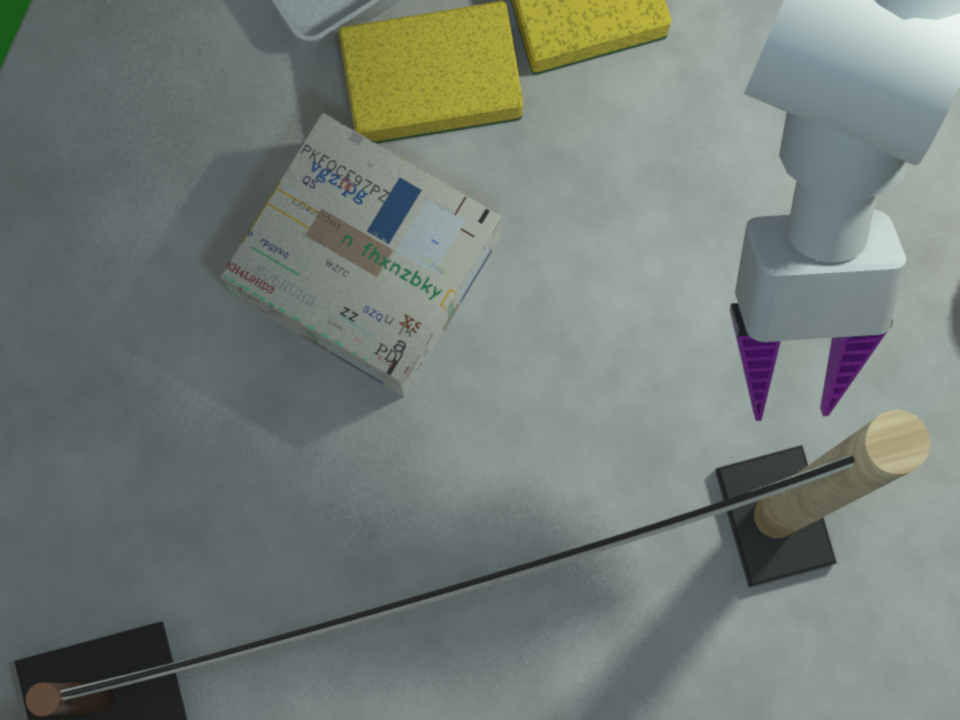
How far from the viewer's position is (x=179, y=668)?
1.27 meters

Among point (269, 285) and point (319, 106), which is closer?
point (269, 285)

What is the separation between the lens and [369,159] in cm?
140.8

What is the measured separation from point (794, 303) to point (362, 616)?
30.5 cm

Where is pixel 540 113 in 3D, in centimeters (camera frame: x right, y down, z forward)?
(4.1, -16.8, 148.5)

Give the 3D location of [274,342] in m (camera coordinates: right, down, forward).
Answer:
(-0.138, -0.012, 1.463)

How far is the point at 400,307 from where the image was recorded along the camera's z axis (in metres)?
1.39

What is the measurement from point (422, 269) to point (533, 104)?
16.3 centimetres

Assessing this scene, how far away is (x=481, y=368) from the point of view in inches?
57.45

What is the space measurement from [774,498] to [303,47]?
0.45 metres

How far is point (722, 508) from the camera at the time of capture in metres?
1.15

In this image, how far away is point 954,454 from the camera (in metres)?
1.45

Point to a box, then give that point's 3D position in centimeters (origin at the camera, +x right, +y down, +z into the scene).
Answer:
(363, 254), at (-7.5, -6.8, 139.9)

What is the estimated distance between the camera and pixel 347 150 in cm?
140.9

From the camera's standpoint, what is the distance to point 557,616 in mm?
1435

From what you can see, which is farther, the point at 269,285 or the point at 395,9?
the point at 395,9

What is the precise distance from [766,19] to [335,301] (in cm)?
36.2
